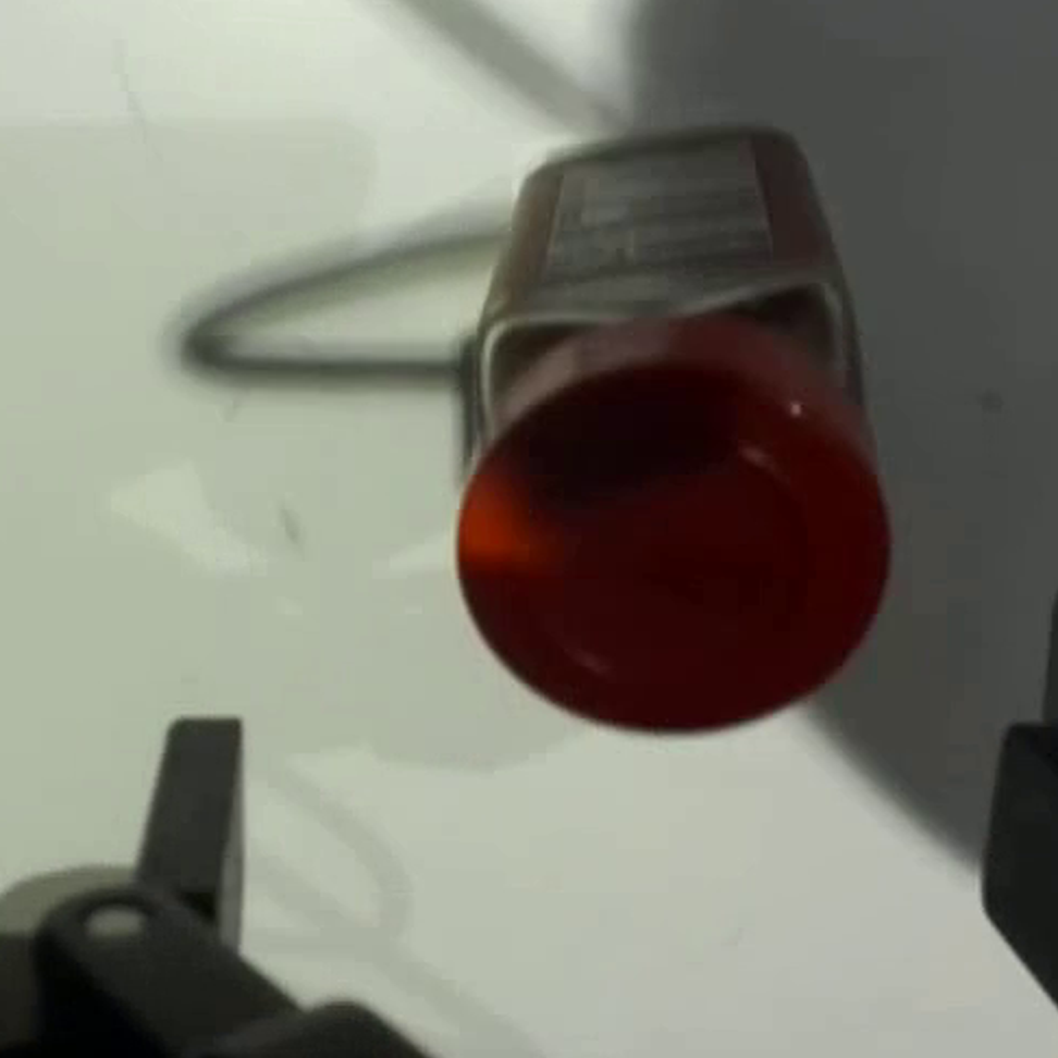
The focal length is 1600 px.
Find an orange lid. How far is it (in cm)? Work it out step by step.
Location: (673, 525)
Edge pixels: (458, 544), (883, 506)
Size in the image = √((883 − 458)² + (544 − 506)²) = 427 px
Actual size ≈ 4.2 cm
Depth = focal length × actual size ÷ size in the image = 1600 × 4.2 ÷ 427 = 15.7 cm
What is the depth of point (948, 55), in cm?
23.4
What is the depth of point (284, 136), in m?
0.260
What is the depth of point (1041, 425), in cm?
25.7
